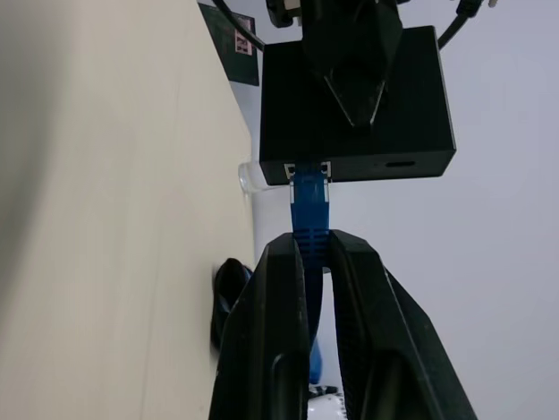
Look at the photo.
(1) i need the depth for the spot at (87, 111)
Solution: 25.9 centimetres.
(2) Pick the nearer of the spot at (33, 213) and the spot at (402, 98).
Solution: The spot at (402, 98).
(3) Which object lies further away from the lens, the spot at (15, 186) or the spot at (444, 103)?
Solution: The spot at (15, 186).
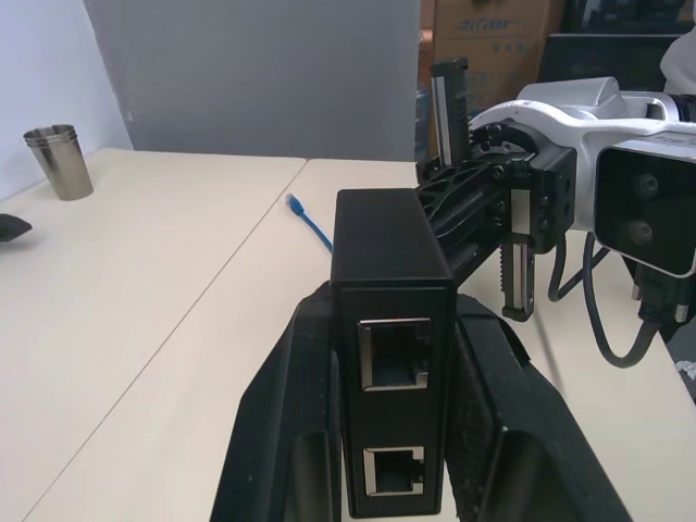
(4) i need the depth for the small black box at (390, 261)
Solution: 7.5 centimetres.
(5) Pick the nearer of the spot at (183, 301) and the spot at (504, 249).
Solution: The spot at (504, 249).
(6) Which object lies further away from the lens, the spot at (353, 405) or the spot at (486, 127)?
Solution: The spot at (486, 127).
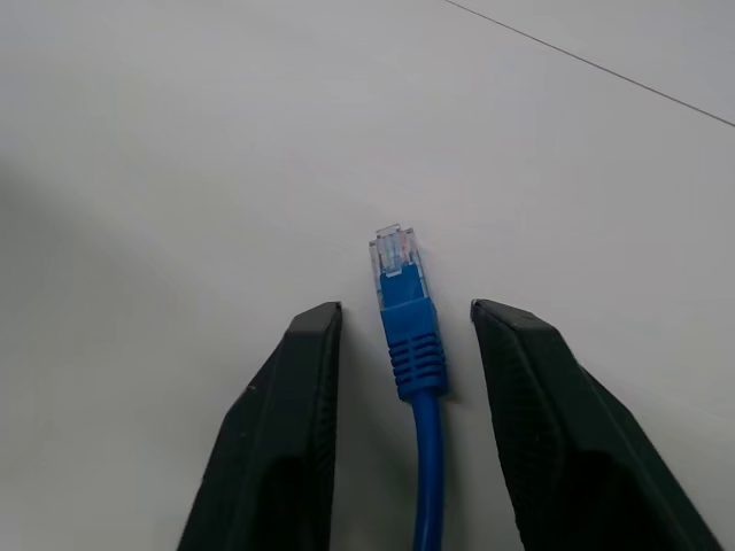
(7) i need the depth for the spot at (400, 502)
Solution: 8.9 centimetres.
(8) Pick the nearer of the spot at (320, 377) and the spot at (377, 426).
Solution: The spot at (320, 377).
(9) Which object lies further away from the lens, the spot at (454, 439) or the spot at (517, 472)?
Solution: The spot at (454, 439).
